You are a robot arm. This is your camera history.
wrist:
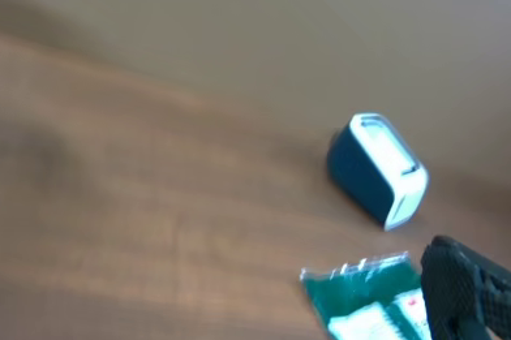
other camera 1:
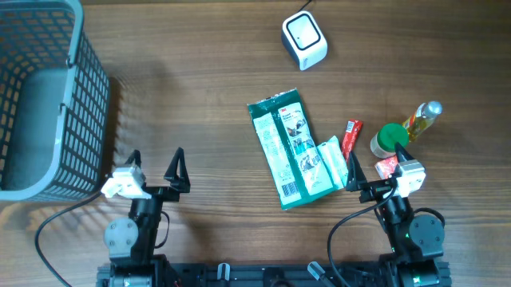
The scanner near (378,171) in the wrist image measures 5.0 inches across.
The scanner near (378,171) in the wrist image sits 19.5 inches from the camera.
